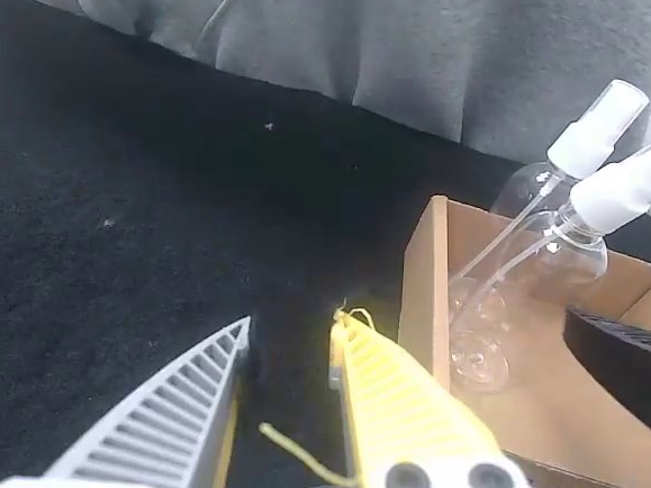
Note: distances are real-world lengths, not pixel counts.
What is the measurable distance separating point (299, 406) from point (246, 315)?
0.193 ft

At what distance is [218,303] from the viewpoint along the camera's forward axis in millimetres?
277

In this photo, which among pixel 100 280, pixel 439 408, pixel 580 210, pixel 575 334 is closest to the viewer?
pixel 439 408

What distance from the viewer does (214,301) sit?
0.277 metres

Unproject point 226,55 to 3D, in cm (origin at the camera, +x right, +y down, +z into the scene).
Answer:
(-9.1, -17.4, 46.5)

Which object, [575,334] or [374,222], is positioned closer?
[575,334]

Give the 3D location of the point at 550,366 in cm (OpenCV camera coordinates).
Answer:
(12.8, 7.0, 29.8)

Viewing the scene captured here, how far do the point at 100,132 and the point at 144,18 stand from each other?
0.162m

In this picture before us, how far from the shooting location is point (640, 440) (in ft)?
0.899

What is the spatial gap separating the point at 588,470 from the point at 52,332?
0.865 ft

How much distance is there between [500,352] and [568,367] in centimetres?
4.3

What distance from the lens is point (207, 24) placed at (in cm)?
44.7

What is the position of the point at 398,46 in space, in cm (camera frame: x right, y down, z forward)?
(5.9, -16.0, 41.3)

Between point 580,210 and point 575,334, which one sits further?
point 580,210

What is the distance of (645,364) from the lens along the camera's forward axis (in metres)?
0.136

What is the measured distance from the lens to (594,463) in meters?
0.254

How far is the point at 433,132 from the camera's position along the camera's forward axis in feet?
1.540

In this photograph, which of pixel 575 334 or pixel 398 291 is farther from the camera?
pixel 398 291

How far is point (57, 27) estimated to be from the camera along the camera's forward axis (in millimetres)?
455

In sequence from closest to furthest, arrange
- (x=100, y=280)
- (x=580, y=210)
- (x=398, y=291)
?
(x=580, y=210) → (x=100, y=280) → (x=398, y=291)

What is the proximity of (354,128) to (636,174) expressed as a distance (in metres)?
0.306

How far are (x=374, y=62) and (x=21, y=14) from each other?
1.071 feet

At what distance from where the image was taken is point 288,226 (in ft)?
1.118
